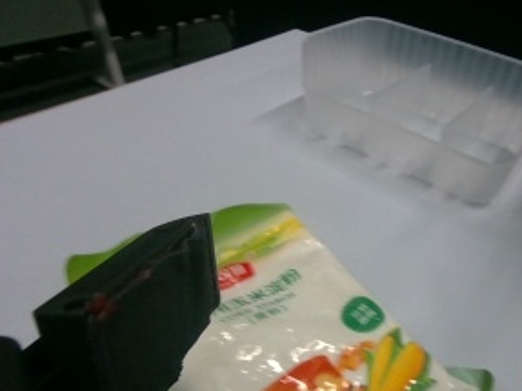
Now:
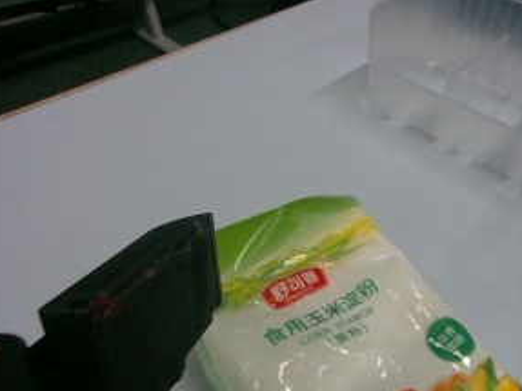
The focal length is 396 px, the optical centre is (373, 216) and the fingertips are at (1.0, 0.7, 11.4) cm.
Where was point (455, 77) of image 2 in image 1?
[380, 99]
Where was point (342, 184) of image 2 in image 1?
[279, 195]
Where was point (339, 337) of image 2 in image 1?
[258, 316]
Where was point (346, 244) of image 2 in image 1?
[274, 241]
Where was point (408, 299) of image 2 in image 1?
[327, 284]
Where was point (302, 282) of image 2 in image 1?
[230, 274]
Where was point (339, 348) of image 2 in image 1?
[257, 324]
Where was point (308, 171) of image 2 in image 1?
[245, 185]
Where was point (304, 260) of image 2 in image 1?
[234, 256]
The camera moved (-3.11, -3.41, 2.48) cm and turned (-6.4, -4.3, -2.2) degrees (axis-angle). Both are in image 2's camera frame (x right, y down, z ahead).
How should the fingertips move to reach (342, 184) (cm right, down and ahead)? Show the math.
Same point in image 1: (279, 195)
Lens distortion: small
Without the rotation = (279, 195) rotated by (6.4, 4.3, 2.2) degrees = (311, 148)
Shift in y = 148 - 184 = -36 px
Pixels from centre = 148 - 216 = -68 px
Depth = (focal length * move down - pixels from centre * move ahead) / shift = (396 * (-3.41) - (-68) * 2.48) / (-36) = (-1350.36 - (-168.64)) / (-36) = -1181.72 / (-36) = 32.8 cm
Right of the camera = (x - centre x) * depth / focal length = (342 - 373) * 32.8 / 396 = -2.6 cm
Down from the camera = (y - centre y) * depth / focal length = (184 - 216) * 32.8 / 396 = -2.7 cm
Offset = (right, down, depth) - fingertips = (-2.6, -2.7, 32.8) - (1.0, 0.7, 11.4) = (-3.6, -3.4, 21.4) cm
Between the fingers? no
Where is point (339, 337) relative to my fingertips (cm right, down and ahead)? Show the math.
Same point in image 1: (258, 316)
Lens distortion: small
Without the rotation = (258, 316) rotated by (6.4, 4.3, 2.2) degrees = (289, 265)
Shift in y = 265 - 337 = -72 px
Pixels from centre = 265 - 216 = 49 px
Depth = (focal length * move down - pixels from centre * move ahead) / shift = (396 * (-3.41) - 49 * 2.48) / (-72) = (-1350.36 - 121.52) / (-72) = -1471.88 / (-72) = 20.4 cm
Right of the camera = (x - centre x) * depth / focal length = (339 - 373) * 20.4 / 396 = -1.8 cm
Down from the camera = (y - centre y) * depth / focal length = (337 - 216) * 20.4 / 396 = 6.2 cm
Offset = (right, down, depth) - fingertips = (-1.8, 6.2, 20.4) - (1.0, 0.7, 11.4) = (-2.8, 5.5, 9.0) cm
Between the fingers? no
